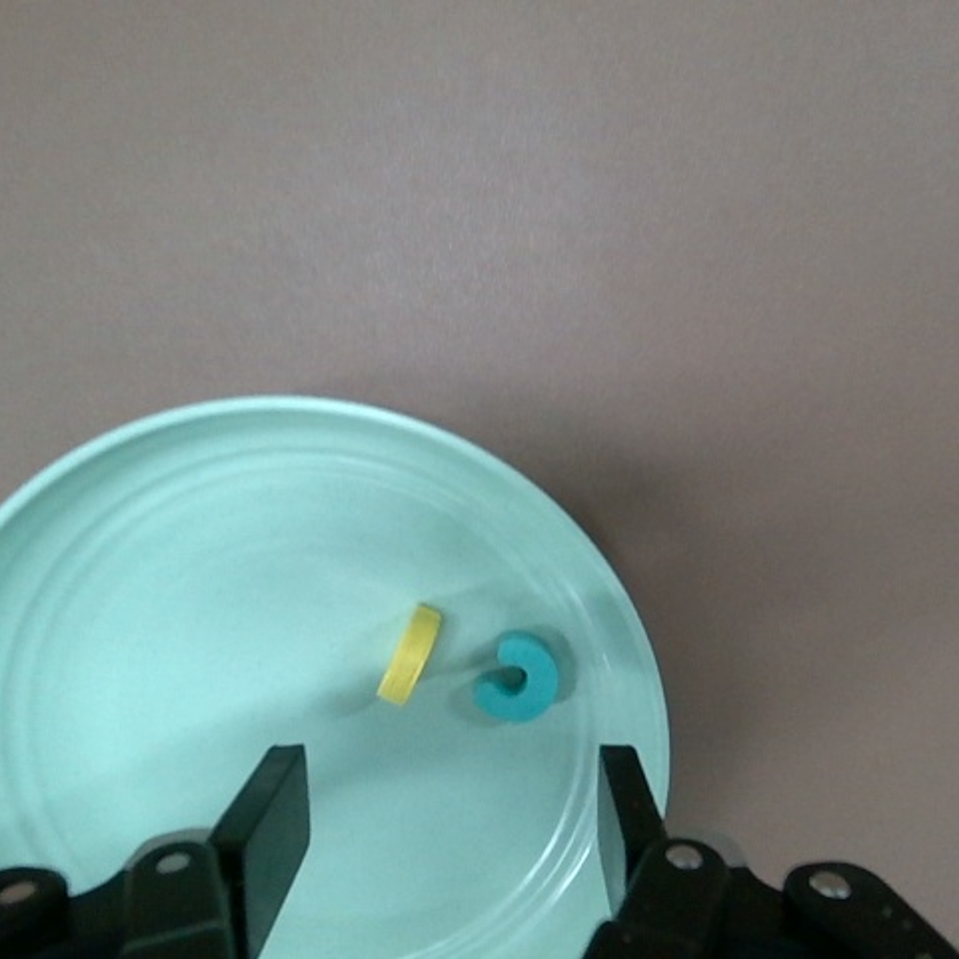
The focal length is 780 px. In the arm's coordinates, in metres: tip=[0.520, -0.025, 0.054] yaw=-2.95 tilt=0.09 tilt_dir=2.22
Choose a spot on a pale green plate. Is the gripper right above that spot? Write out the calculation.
Pale green plate: at (94, 600)
Going straight down, the gripper lands at: (454, 679)
Offset right in the picture: about -0.096 m
Offset up in the picture: about 0.027 m
Picture right, in the arm's axes = (cos(yaw), sin(yaw)) = (cos(-2.95), sin(-2.95)) = (-0.982, -0.190)
Picture up, in the arm's axes = (-sin(yaw), cos(yaw)) = (0.190, -0.982)
Move = offset right * picture right + offset up * picture up = -0.096 * (-0.982, -0.190) + 0.027 * (0.190, -0.982) = (0.099, -0.008) m
Target = tip + move = (0.520, -0.025) + (0.099, -0.008) = (0.619, -0.033) m
Length of the move = sqrt(0.099^2 + (-0.008)^2) = 0.099 m
Lined up (within 0.02 m)? 0.099 >= 0.02, so no
